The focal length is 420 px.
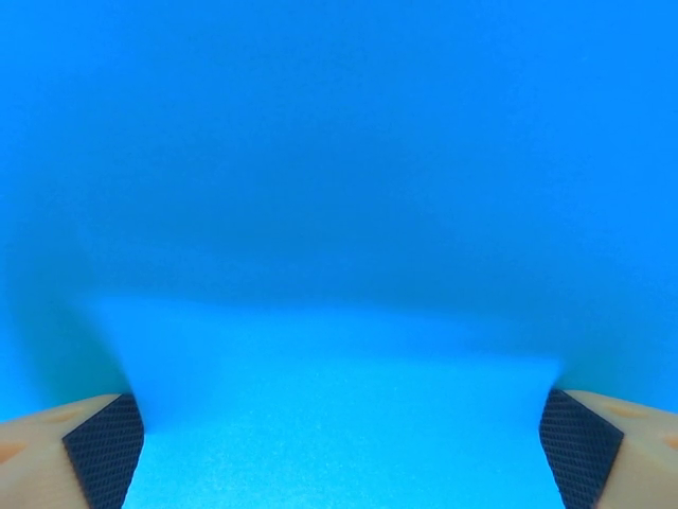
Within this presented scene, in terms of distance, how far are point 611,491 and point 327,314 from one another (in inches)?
2.27

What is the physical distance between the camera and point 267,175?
6.8 cm

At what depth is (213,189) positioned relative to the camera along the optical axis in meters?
0.07

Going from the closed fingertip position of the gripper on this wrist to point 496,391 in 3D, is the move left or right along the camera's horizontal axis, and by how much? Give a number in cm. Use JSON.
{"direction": "right", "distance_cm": 3.3}

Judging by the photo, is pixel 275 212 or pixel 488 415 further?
pixel 488 415

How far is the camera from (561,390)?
87 mm

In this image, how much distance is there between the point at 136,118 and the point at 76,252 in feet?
0.09

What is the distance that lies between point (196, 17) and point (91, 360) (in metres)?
0.07

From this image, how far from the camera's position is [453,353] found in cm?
8.4

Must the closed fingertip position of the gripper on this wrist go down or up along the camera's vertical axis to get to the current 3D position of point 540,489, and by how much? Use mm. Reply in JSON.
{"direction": "down", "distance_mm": 23}

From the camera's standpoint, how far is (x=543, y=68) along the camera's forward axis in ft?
0.20

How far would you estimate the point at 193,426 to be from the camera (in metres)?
0.09

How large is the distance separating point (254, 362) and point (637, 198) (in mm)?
76

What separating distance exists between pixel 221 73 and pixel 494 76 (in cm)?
4.1

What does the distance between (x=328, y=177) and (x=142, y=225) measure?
3.4cm

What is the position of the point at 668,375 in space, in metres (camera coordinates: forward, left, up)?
(0.086, -0.070, -0.025)

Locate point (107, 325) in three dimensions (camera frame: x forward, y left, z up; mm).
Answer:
(82, 45, -14)

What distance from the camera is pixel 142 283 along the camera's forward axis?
0.254ft

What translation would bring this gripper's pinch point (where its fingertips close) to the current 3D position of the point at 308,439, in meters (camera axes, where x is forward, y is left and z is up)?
(0.002, 0.007, -0.007)

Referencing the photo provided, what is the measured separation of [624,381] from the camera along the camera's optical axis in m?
0.09

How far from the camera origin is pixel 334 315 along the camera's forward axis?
3.15 inches

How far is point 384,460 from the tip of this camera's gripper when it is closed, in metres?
0.02

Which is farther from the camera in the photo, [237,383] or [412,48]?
[237,383]

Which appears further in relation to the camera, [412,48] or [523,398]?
[523,398]

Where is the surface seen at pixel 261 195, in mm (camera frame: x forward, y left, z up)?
(70, 12, 10)
